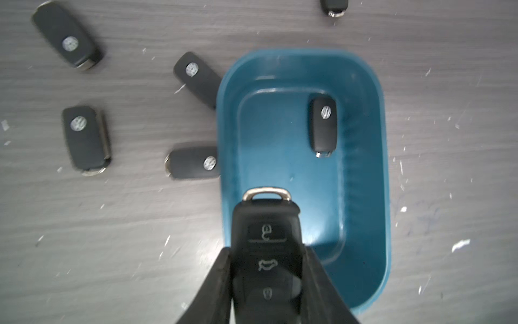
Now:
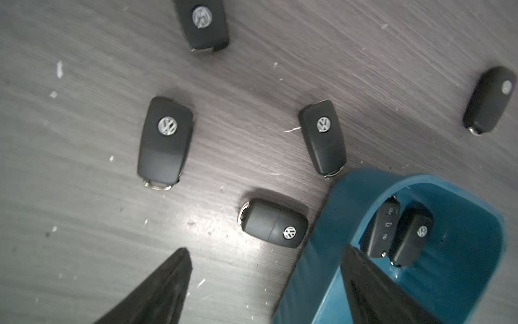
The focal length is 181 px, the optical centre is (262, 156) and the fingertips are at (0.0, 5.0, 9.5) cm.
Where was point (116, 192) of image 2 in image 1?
[71, 192]
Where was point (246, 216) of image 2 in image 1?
[170, 166]
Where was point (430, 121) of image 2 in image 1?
[294, 27]
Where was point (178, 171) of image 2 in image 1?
[101, 153]
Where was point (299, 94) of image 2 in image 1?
[171, 61]
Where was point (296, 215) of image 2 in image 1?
[209, 148]
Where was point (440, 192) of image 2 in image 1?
[293, 64]
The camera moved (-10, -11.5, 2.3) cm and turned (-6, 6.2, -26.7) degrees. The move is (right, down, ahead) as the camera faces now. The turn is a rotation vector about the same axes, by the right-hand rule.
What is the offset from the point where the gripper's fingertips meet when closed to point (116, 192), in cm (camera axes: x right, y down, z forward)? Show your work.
In image 1: (71, 192)
Lens distortion: small
Without the rotation = (71, 192) rotated by (6, -6.2, 26.7) degrees = (31, 70)
Shift in y = 70 - 192 = -122 px
Pixels from centre = 70 - 156 = -86 px
Depth = (focal length * move down - pixels from centre * move ahead) / shift = (181 * (-11.5) - (-86) * 2.3) / (-122) = (-2081.5 - (-197.8)) / (-122) = -1883.7 / (-122) = 15.4 cm
Right of the camera: about -12.5 cm
Down from the camera: about 2.9 cm
Offset = (right, down, depth) - fingertips = (-12.5, 2.9, 15.4) - (0.0, 5.0, 9.5) = (-12.5, -2.1, 5.9) cm
Would closing now pinch that exact spot? no
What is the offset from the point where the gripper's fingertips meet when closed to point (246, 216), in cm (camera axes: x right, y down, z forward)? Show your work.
In image 1: (170, 166)
Lens distortion: small
Without the rotation = (170, 166) rotated by (6, -6.2, 26.7) degrees = (154, 97)
Shift in y = 97 - 216 = -119 px
Pixels from centre = 97 - 156 = -59 px
Depth = (focal length * move down - pixels from centre * move ahead) / shift = (181 * (-11.5) - (-59) * 2.3) / (-119) = (-2081.5 - (-135.7)) / (-119) = -1945.8 / (-119) = 16.4 cm
Right of the camera: about -1.4 cm
Down from the camera: about 5.1 cm
Offset = (right, down, depth) - fingertips = (-1.4, 5.1, 16.4) - (0.0, 5.0, 9.5) = (-1.4, 0.1, 6.9) cm
Would closing now pinch that exact spot? no
